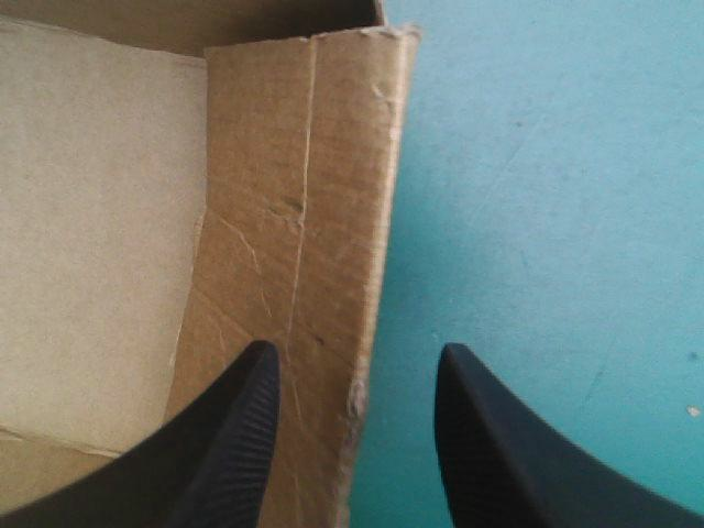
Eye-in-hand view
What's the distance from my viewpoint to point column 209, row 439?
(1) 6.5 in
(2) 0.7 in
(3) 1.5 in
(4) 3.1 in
(4)
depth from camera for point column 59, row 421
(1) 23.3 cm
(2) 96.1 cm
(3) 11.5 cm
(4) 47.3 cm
(1)
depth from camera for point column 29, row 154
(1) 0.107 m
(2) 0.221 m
(2)
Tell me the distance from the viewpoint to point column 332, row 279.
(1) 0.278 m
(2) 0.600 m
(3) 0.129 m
(3)
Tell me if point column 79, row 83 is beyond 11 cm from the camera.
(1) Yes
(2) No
(1)
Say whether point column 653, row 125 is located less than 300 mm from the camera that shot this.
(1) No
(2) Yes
(2)
